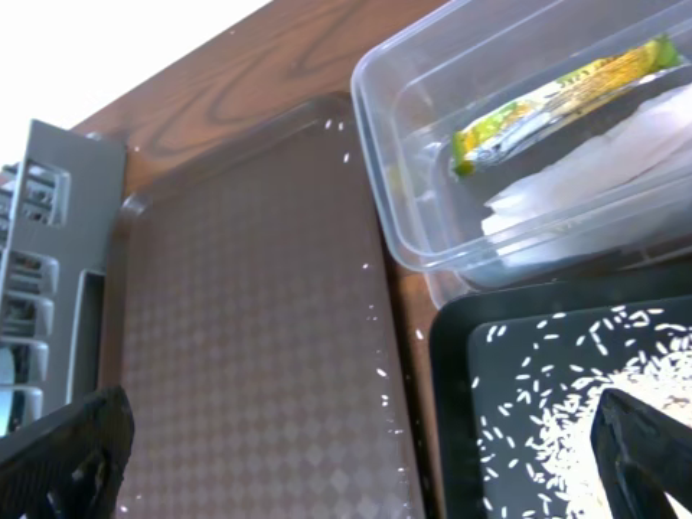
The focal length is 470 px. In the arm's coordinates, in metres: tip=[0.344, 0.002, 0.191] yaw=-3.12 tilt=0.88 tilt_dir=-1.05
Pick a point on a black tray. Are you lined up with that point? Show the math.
Black tray: at (672, 289)
Spot straight below the gripper: (533, 418)
Error right in the image ≈ 0.075 m
Error up in the image ≈ 0.063 m
Image right, in the arm's axes = (cos(yaw), sin(yaw)) = (cos(-3.12), sin(-3.12)) = (-1.000, -0.022)
Image up, in the arm's axes = (-sin(yaw), cos(yaw)) = (0.022, -1.000)
Move = error right × image right + error up × image up = 0.075 × (-1.000, -0.022) + 0.063 × (0.022, -1.000) = (-0.074, -0.065) m
New position = tip + move = (0.344, 0.002) + (-0.074, -0.065) = (0.270, -0.063) m
Length of the move = √((-0.074)² + (-0.065)²) = 0.098 m
Lined up (within 0.02 m)? 0.098 ≥ 0.02, so no
